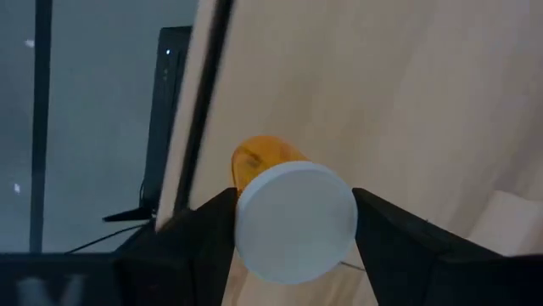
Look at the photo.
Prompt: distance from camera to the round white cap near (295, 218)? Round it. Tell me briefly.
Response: Around 4 inches.

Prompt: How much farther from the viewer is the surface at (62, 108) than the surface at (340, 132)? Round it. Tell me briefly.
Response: Close to 40 inches.

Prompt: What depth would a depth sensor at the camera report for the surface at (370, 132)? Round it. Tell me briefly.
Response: About 8 inches.

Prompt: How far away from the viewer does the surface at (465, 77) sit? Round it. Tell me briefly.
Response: 7 inches or so.

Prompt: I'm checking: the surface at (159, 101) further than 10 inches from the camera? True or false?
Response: true

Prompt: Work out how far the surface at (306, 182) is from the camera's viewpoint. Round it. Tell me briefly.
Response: Depth: 3 inches.

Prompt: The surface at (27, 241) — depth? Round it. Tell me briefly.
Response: About 58 inches.

